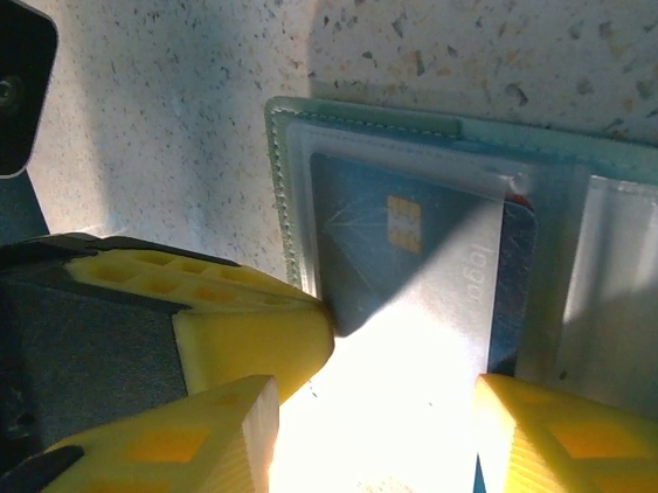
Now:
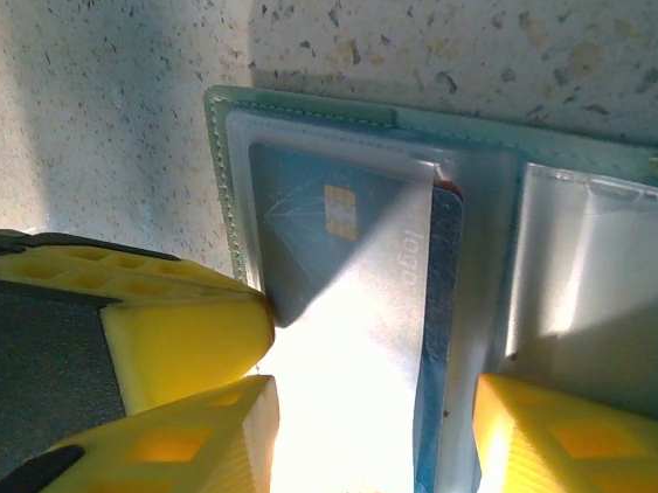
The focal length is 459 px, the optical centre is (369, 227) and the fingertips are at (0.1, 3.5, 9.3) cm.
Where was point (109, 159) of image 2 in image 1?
[167, 164]
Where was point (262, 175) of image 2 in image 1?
[323, 186]
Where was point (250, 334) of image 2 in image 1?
[312, 343]
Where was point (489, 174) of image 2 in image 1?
[563, 188]
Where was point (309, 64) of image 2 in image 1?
[370, 75]
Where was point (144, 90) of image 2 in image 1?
[203, 99]
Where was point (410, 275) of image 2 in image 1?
[476, 289]
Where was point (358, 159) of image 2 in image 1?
[425, 171]
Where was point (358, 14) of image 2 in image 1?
[423, 25]
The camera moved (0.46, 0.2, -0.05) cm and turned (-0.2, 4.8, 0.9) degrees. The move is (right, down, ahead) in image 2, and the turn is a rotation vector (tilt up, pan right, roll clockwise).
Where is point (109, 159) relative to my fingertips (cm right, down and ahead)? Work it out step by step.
In image 1: (167, 164)
Lens distortion: small
Corrected for the turn = (167, 164) rotated by (0.2, -4.8, -0.9) degrees = (118, 163)
Disparity in x = 118 - 109 = 9 px, too small to triangulate
Depth by eye ≈ 19.6 cm
Right of the camera = (x - centre x) * depth / focal length = (109 - 369) * 19.6 / 459 = -11.1 cm
Down from the camera = (y - centre y) * depth / focal length = (159 - 227) * 19.6 / 459 = -2.9 cm
From the fingertips = (right, down, depth) - fingertips = (-11.1, -2.9, 19.6) - (0.1, 3.5, 9.3) = (-11.2, -6.4, 10.3) cm
Is that point where the fingertips would close? no
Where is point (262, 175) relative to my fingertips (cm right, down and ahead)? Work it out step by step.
In image 1: (323, 186)
Lens distortion: small
Corrected for the turn = (323, 186) rotated by (0.2, -4.8, -0.9) degrees = (283, 185)
Disparity in x = 283 - 262 = 21 px
Pixels from centre = 283 - 369 = -86 px
Depth = (focal length * move right - pixels from centre * move ahead) / disparity = (459 * 0.46 - (-86) * (-0.05)) / 21 = (211.14 - 4.3) / 21 = 206.84 / 21 = 9.8 cm
Right of the camera = (x - centre x) * depth / focal length = (262 - 369) * 9.8 / 459 = -2.3 cm
Down from the camera = (y - centre y) * depth / focal length = (175 - 227) * 9.8 / 459 = -1.1 cm
From the fingertips = (right, down, depth) - fingertips = (-2.3, -1.1, 9.8) - (0.1, 3.5, 9.3) = (-2.4, -4.6, 0.5) cm
Is that point where the fingertips would close? no
